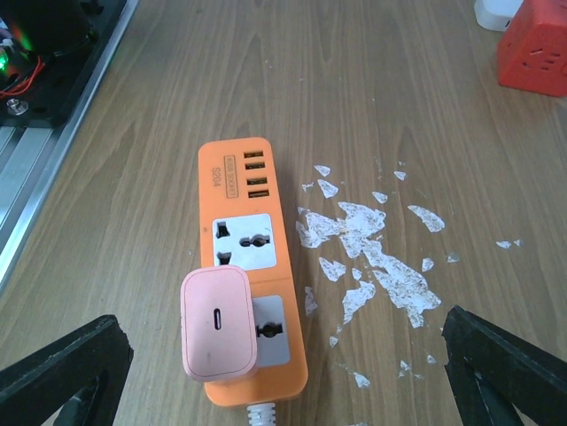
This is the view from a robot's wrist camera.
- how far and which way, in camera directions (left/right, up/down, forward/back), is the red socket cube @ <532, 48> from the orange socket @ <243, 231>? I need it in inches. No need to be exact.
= 9 to the right / 6 up / 3 forward
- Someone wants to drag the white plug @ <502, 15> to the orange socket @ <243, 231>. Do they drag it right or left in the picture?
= left
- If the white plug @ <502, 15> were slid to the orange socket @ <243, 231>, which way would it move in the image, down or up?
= down
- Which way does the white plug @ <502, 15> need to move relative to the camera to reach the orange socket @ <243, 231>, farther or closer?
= closer
